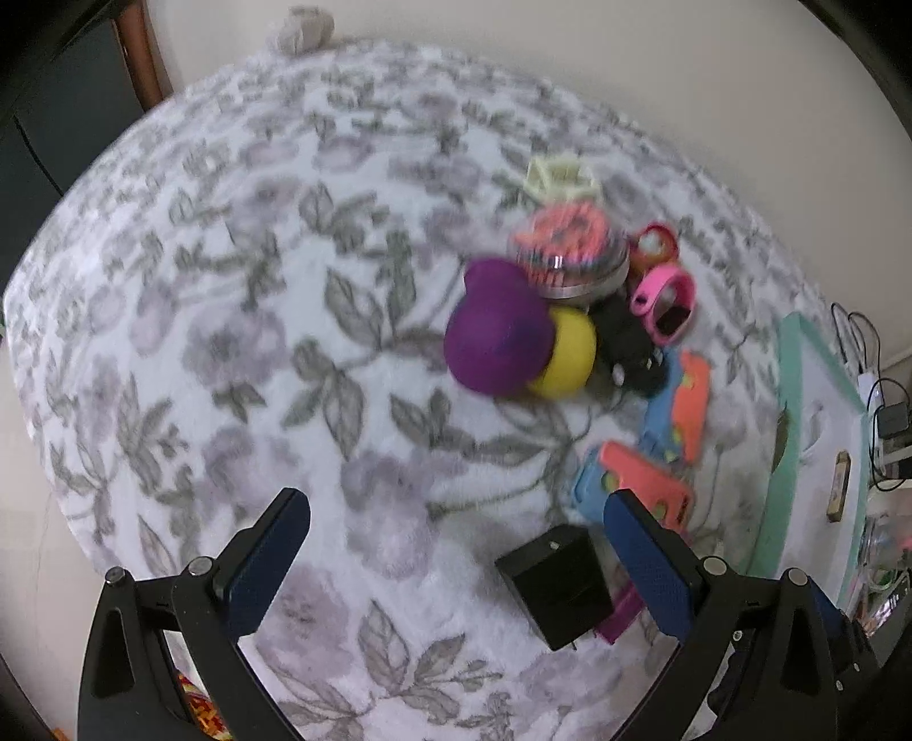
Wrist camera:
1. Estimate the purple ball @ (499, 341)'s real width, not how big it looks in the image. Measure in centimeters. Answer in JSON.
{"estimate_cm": 4.8}
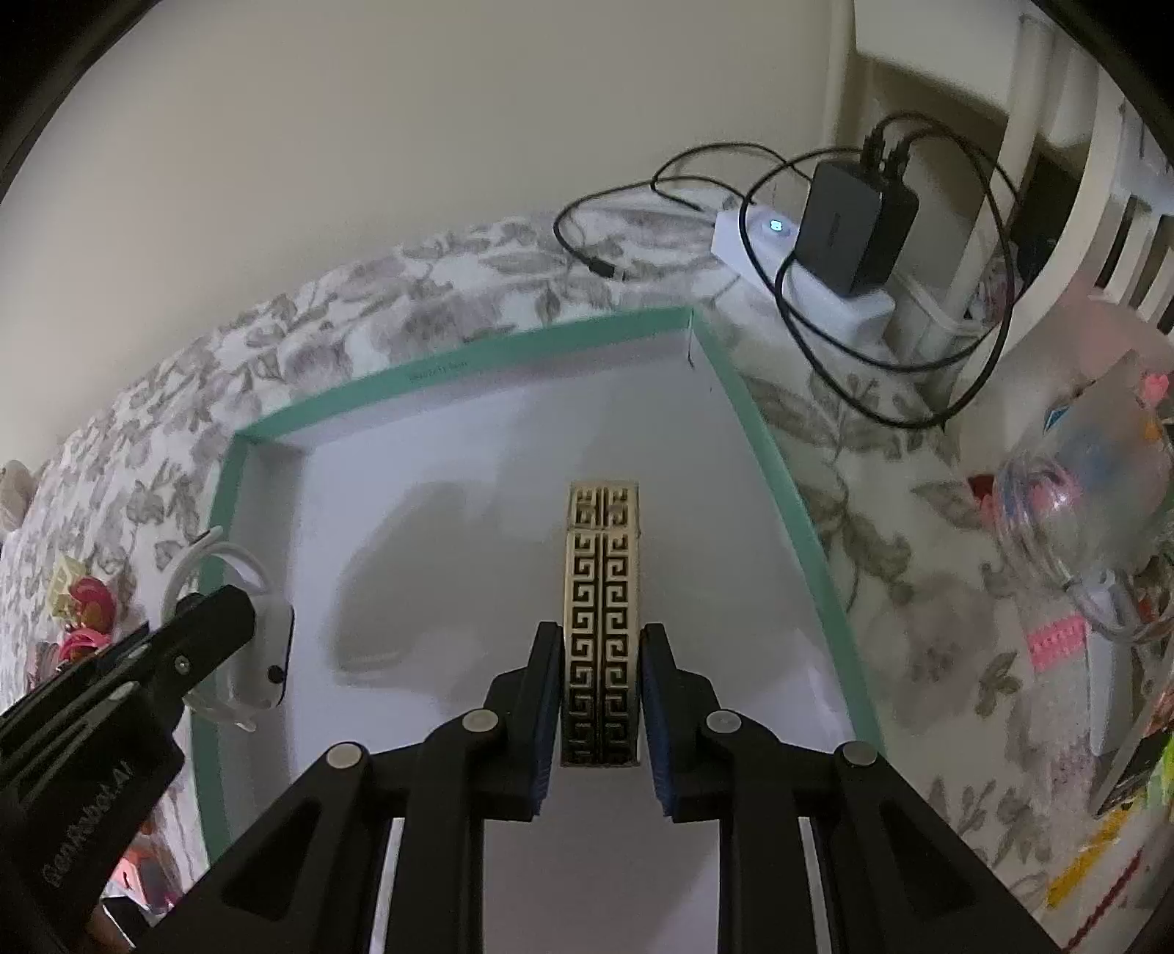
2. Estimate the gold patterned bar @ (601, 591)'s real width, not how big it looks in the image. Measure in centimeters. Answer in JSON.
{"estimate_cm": 1.9}
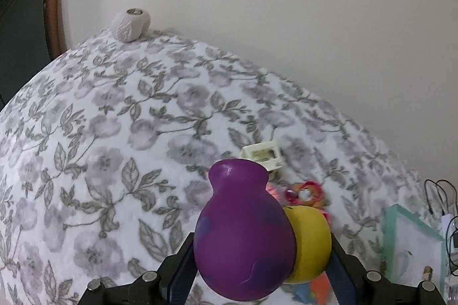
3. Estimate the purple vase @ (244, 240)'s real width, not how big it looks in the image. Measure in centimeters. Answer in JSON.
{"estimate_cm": 4.3}
